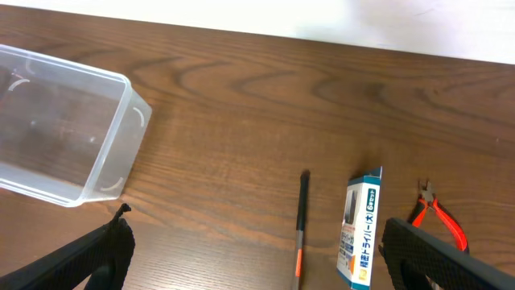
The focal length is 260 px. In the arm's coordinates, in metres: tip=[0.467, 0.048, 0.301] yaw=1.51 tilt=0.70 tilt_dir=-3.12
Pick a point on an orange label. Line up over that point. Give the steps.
Orange label: at (299, 254)
Where the gripper would land: (270, 222)
Gap right in the picture ≈ 0.043 m
Gap up in the picture ≈ -0.043 m
Picture right, in the arm's axes = (cos(yaw), sin(yaw)) = (cos(1.51), sin(1.51)) = (0.061, 0.998)
Picture up, in the arm's axes = (-sin(yaw), cos(yaw)) = (-0.998, 0.061)
Move = gap right × picture right + gap up × picture up = 0.043 × (0.061, 0.998) + (-0.043) × (-0.998, 0.061) = (0.046, 0.040) m
New position = tip + move = (0.467, 0.048) + (0.046, 0.040) = (0.513, 0.088) m
Length of the move = √(0.046² + 0.040²) = 0.061 m
Lined up before moving (within 0.02 m)? 0.061 ≥ 0.02, so no
